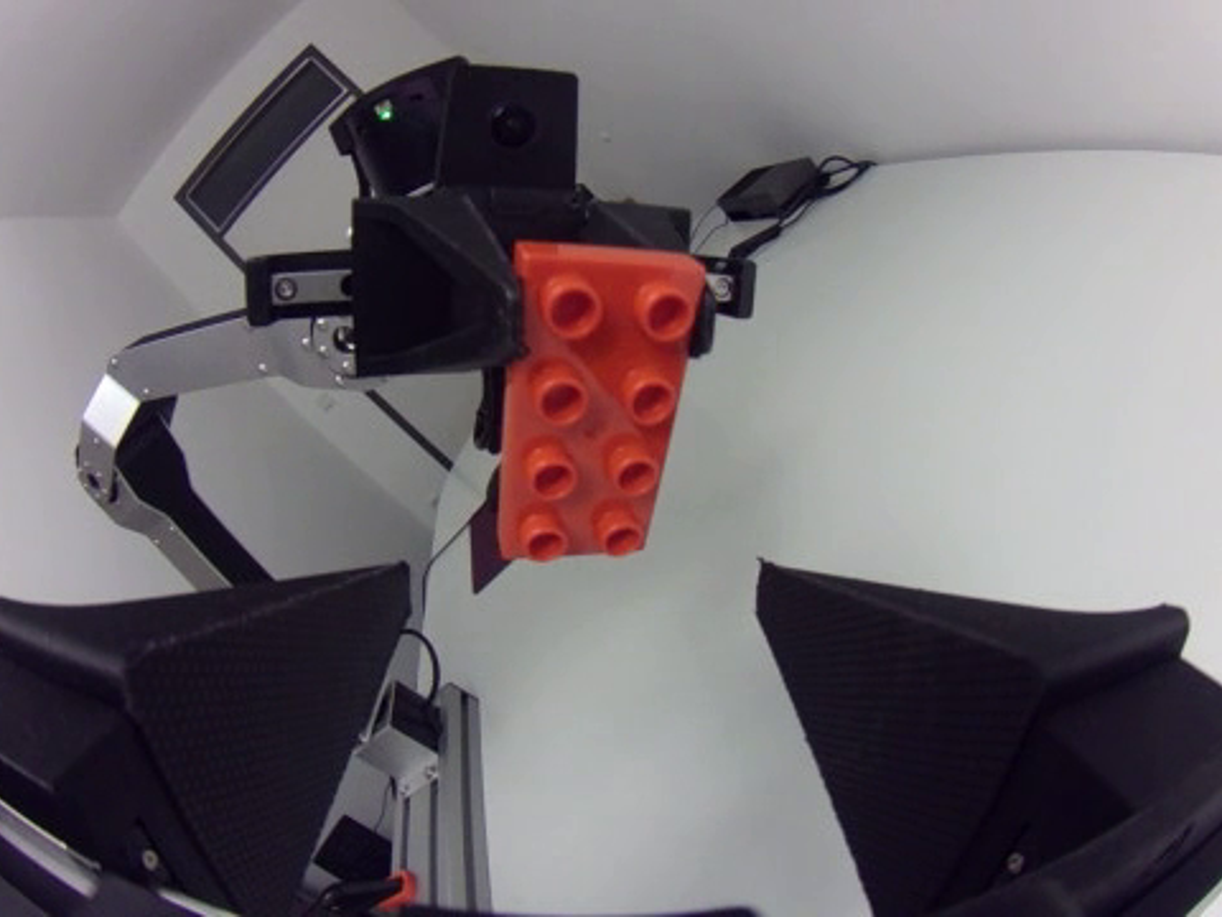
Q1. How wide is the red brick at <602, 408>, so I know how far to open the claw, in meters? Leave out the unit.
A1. 0.030

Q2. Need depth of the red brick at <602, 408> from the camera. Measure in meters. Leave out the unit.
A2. 0.105

